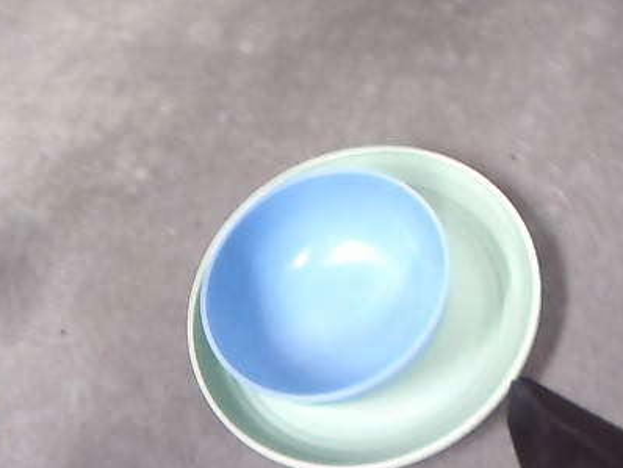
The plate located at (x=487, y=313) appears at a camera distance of thirty-nine centimetres.
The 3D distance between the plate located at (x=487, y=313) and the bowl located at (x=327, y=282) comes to ten centimetres.
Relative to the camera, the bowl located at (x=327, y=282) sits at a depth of forty-three centimetres.
